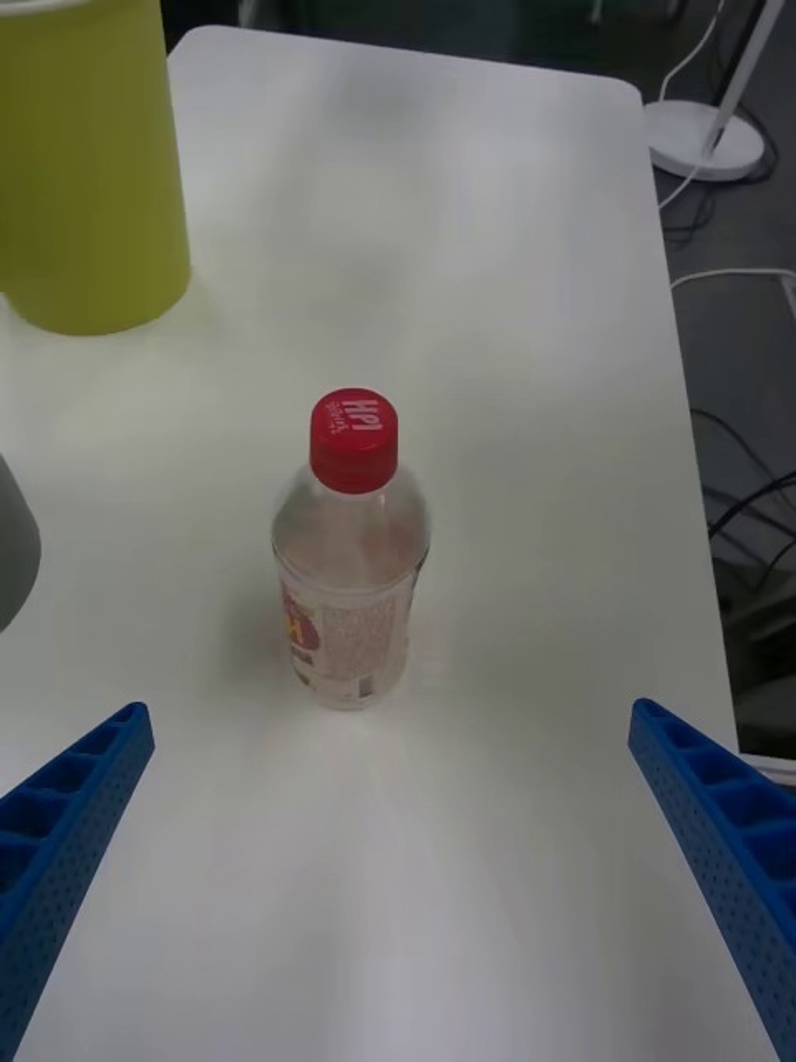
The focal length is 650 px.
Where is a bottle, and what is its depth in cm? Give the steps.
Location: (349, 568)
Opposite edges: (272, 549), (428, 549)
Span in the image = 428 - 272 = 156 px
True span ≈ 6.4 cm
Distance from the camera = focal length * true span / span in the image = 650 * 6.4 / 156 = 26.7 cm
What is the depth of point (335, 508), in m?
0.241
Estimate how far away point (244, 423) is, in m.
0.494
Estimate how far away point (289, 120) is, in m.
0.750
